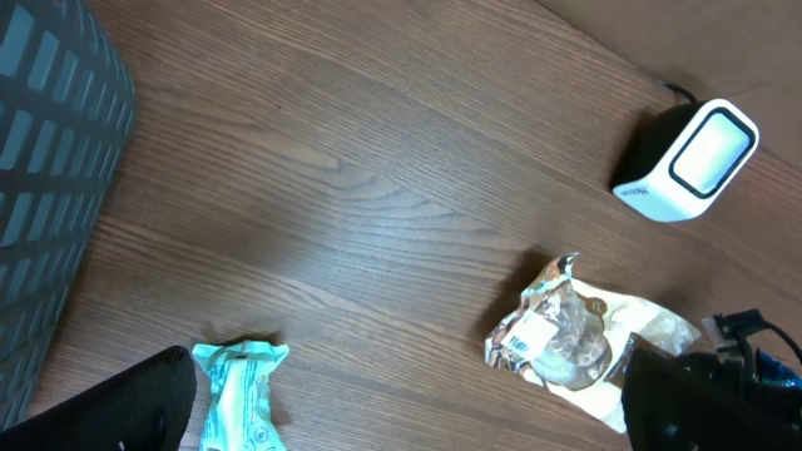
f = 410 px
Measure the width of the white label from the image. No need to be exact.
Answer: 37 mm
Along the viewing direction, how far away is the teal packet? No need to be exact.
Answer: 340 mm
